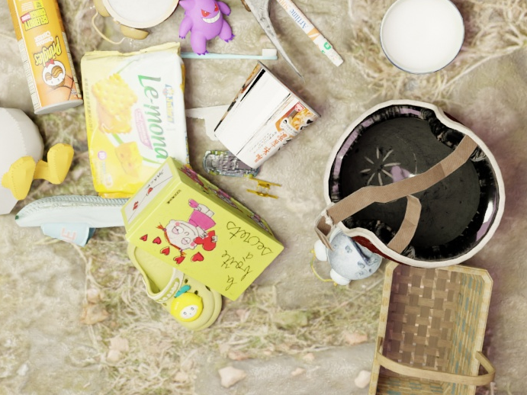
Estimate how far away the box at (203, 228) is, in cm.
103.6
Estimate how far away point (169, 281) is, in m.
1.06
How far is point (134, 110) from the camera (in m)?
1.04
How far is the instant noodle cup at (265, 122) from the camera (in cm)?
102.9
